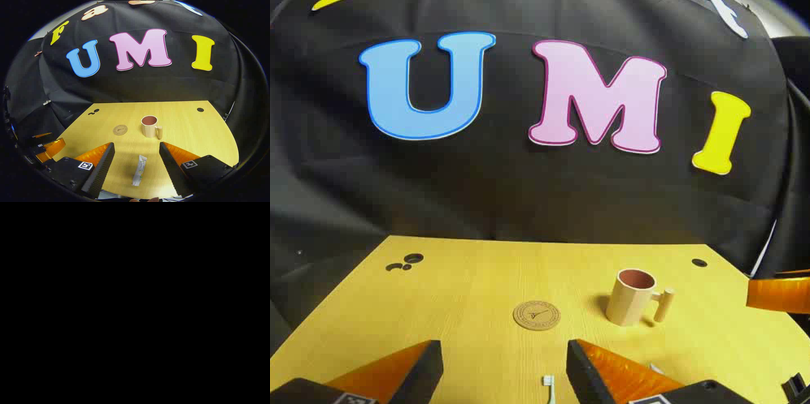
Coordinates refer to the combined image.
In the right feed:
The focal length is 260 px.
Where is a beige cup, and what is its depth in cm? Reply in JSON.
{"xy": [632, 297], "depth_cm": 40.5}
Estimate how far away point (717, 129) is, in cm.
53.6
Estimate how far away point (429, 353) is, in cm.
12.4
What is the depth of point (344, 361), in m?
0.30
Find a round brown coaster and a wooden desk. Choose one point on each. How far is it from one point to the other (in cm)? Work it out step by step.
Round brown coaster: at (536, 314), depth ~ 46.7 cm
Wooden desk: at (476, 297), depth ~ 51.5 cm
Difference across the image ~ 12.0 cm
Depth difference = 51.5 - 46.7 = 4.8 cm
Straight-line distance = sqrt(difference across the image**2 + depth difference**2) = sqrt(12.0**2 + 4.8**2) = 12.9 cm
